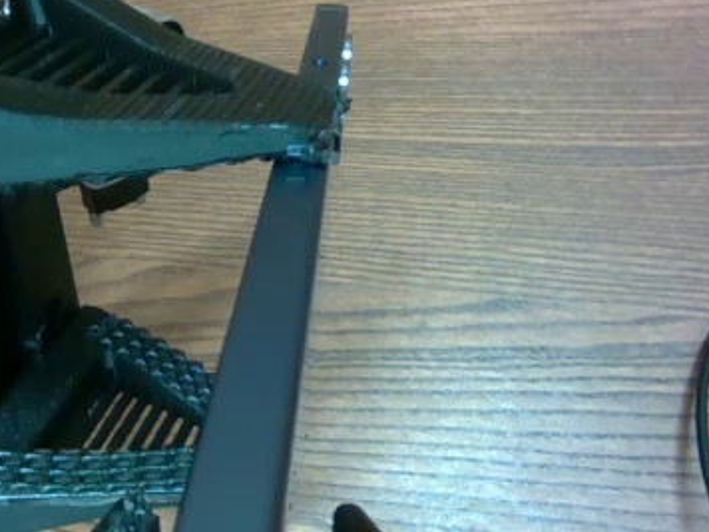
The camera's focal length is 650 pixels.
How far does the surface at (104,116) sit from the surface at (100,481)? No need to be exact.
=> 9 centimeters
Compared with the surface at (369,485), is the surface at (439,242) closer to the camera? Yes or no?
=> no
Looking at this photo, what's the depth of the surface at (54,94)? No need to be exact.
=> 8 centimeters
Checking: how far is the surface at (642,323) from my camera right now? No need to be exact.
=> 33 centimeters
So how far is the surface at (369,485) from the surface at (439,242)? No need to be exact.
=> 13 centimeters
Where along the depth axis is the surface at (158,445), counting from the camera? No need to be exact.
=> 15 centimeters
